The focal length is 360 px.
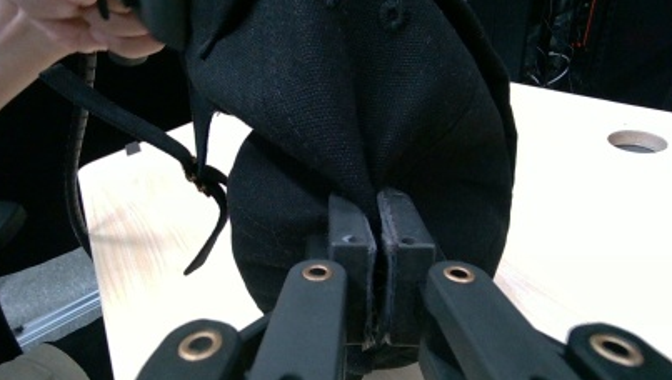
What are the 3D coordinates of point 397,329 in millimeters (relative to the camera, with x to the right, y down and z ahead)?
(14, 32, 84)

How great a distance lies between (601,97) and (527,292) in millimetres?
1816

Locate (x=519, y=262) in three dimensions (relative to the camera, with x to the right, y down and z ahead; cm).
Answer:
(14.0, 5.6, 27.9)

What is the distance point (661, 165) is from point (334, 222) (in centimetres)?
39.9

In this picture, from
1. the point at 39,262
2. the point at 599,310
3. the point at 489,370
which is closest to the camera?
the point at 489,370

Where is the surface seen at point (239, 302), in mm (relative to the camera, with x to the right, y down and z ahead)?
(-79, 92, 296)

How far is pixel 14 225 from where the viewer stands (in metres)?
0.413

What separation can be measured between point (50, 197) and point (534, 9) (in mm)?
1765

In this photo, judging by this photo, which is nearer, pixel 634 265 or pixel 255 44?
pixel 255 44

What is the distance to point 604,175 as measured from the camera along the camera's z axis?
343 mm

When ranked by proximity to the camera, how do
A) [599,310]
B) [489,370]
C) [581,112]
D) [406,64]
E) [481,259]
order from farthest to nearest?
[581,112]
[599,310]
[481,259]
[406,64]
[489,370]

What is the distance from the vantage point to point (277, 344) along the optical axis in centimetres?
5.4

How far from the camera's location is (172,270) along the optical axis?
0.340 meters

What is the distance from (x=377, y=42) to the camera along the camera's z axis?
0.312 ft

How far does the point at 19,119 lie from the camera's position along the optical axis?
98.4 centimetres

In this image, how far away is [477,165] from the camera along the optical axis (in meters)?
0.132

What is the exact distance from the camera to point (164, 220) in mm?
408

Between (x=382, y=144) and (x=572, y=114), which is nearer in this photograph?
(x=382, y=144)

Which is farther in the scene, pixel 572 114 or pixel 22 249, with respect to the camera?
pixel 22 249

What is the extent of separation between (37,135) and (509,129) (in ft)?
4.211

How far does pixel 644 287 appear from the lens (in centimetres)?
24.7

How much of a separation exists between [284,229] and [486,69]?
91 mm

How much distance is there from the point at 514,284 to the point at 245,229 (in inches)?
8.53
